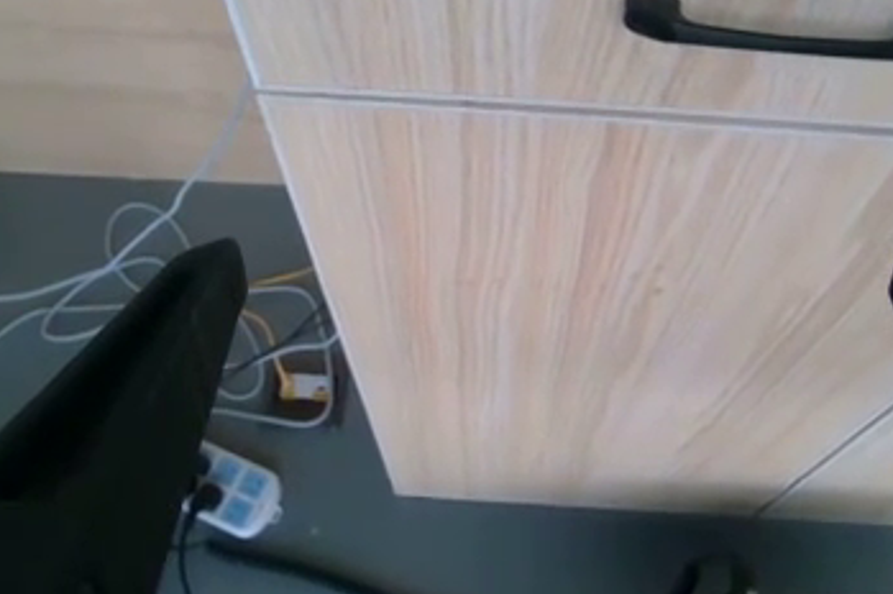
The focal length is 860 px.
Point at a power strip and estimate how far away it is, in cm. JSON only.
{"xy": [241, 495], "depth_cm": 100.8}
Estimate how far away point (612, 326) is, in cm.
57.5
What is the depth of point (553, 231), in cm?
47.4
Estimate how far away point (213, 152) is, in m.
1.114
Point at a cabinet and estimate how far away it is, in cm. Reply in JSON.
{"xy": [541, 285], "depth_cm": 53.0}
